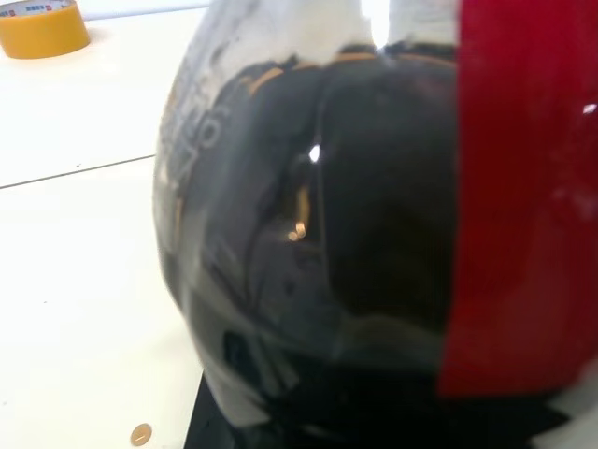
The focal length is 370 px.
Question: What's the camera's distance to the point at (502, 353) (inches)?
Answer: About 3.6 in

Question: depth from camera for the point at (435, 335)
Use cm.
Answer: About 9.1 cm

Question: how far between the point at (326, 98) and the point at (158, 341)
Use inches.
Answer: About 4.9 in

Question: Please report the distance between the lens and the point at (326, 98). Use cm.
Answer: About 14.5 cm

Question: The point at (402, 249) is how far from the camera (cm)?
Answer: About 10.5 cm

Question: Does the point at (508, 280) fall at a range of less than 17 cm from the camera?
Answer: Yes

